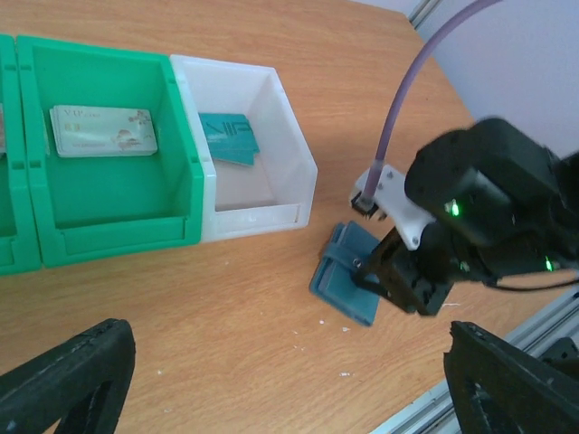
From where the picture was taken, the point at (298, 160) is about 37 centimetres away.
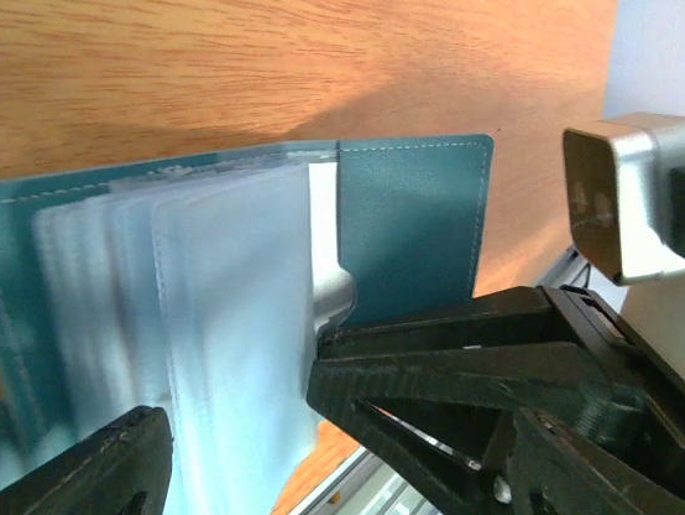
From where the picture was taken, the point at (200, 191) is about 10 centimetres away.
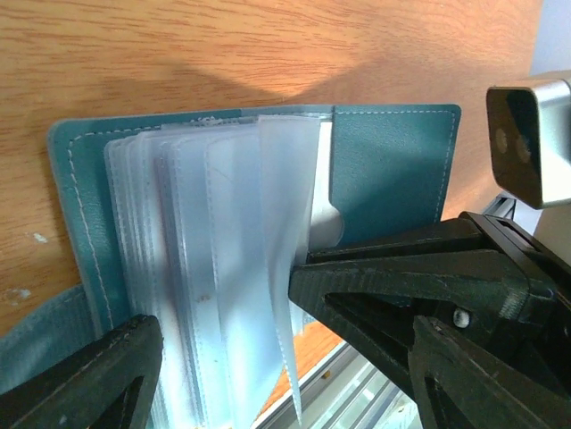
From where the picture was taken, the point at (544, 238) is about 14 centimetres away.
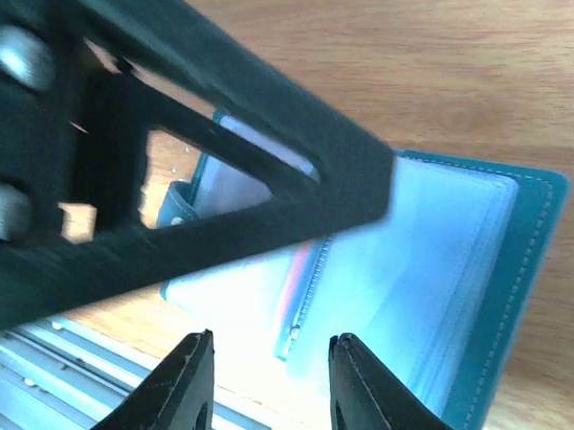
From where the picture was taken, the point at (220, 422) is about 20 centimetres away.
